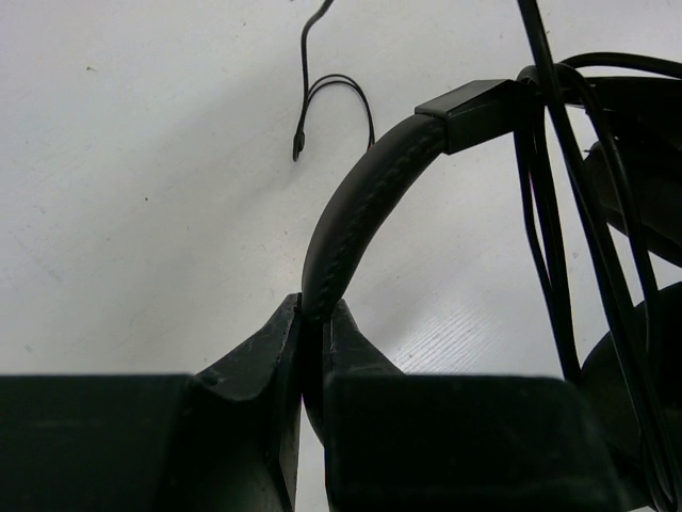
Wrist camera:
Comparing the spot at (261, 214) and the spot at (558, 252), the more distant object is the spot at (261, 214).
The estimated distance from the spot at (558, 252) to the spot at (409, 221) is 26 cm.
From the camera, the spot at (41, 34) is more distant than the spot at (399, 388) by 36 cm.
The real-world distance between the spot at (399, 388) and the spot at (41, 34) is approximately 51 cm.
